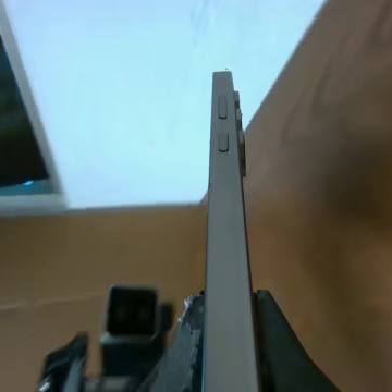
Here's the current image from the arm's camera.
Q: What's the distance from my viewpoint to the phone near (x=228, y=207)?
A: ~94 mm
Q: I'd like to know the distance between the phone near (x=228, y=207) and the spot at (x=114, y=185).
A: ~760 mm
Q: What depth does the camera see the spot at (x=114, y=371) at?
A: ~265 mm
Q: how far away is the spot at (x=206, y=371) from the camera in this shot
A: ~63 mm
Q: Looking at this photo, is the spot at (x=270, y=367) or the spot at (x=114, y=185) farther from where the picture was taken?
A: the spot at (x=114, y=185)
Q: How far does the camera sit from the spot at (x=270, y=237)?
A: ~567 mm
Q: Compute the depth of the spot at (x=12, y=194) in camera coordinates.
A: ~862 mm
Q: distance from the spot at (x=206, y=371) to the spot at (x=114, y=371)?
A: ~234 mm
